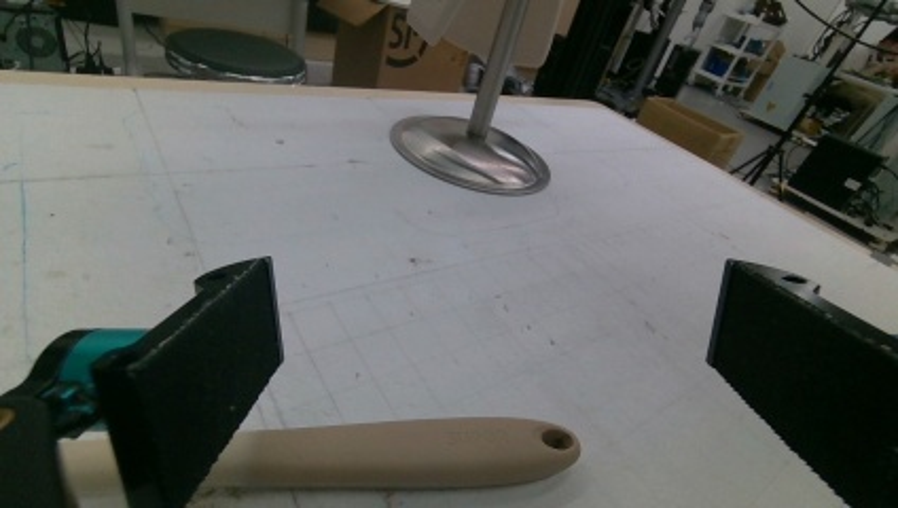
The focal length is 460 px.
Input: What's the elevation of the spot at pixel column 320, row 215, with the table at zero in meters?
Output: Its height is 0.000 meters.
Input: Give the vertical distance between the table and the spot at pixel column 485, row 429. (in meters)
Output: Its height is 0.016 meters.
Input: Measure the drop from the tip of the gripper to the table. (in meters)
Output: The tips are 0.091 meters up.
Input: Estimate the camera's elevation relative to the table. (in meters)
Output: It's 0.158 meters up.
